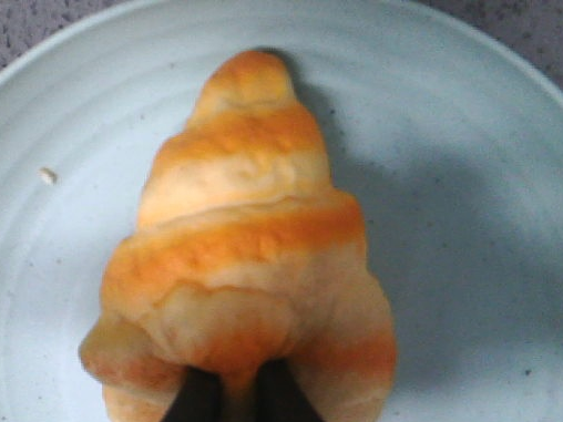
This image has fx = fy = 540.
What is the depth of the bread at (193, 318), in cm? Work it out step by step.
Real size ~ 7.1 cm
Opposite edges: (89, 372), (364, 232)
Size in pixels = sqrt((364 - 89)**2 + (372 - 232)**2) = 309 px
Distance = focal length * real size / size in pixels = 540 * 7.1 / 309 = 12.4 cm
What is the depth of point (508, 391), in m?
0.16
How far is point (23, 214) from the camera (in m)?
0.15
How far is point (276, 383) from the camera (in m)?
0.10
